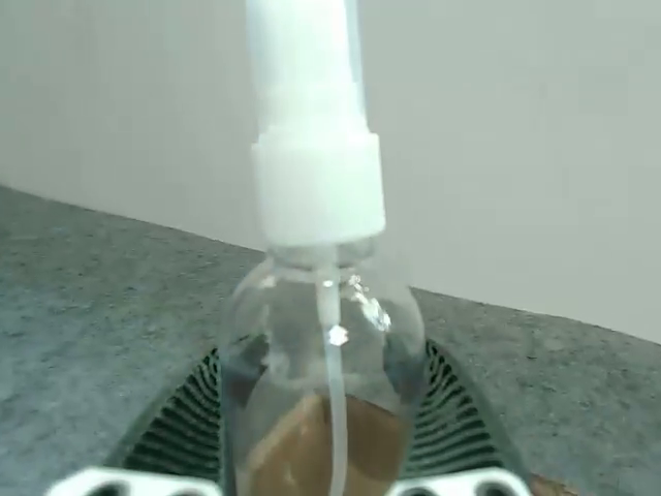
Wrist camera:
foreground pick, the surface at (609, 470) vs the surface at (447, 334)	surface at (609, 470)
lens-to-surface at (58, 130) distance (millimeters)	419
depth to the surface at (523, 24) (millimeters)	237
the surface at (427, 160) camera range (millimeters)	282
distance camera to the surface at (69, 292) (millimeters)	293
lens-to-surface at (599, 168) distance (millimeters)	244
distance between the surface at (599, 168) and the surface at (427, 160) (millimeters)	92
